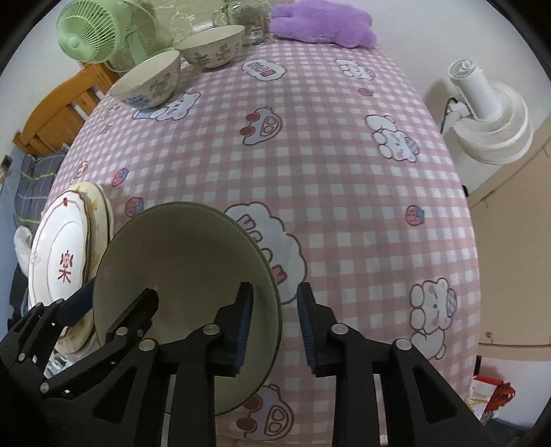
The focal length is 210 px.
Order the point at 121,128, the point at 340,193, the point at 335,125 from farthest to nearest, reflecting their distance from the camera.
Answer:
the point at 121,128 > the point at 335,125 > the point at 340,193

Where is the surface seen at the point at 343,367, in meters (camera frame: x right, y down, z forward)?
(0.023, 0.044, 0.058)

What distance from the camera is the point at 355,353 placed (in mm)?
61

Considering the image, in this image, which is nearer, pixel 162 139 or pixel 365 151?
pixel 365 151

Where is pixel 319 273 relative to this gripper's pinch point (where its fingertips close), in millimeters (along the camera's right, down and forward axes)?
(35, -6, 37)

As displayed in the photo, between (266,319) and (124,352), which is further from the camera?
(266,319)

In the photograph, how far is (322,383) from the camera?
136mm

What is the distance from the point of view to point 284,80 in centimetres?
24.8

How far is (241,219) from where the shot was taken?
0.185 meters

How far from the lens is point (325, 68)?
0.256m

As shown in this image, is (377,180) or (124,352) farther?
(377,180)

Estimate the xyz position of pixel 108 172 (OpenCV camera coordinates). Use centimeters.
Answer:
(-23.7, -9.1, 22.5)

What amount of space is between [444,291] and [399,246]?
68 mm

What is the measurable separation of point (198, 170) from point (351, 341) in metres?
0.205

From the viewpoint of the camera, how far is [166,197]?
20.0cm

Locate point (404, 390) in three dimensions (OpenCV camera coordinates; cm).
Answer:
(4.0, 4.8, 4.3)

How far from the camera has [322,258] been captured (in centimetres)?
16.9

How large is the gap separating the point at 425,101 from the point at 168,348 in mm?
812

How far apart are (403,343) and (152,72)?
46.0 cm

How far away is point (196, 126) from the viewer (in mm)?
229

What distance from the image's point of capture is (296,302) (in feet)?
0.525

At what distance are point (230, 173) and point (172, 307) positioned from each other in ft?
0.444

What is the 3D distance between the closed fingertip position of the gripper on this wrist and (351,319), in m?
0.071

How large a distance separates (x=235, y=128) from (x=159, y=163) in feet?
0.323

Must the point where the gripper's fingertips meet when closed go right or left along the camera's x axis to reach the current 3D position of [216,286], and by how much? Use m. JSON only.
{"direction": "left", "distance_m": 0.040}

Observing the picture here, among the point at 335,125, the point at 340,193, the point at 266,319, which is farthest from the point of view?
the point at 335,125

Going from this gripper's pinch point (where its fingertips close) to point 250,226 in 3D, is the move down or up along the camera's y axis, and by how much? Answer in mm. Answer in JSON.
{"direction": "up", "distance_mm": 44}
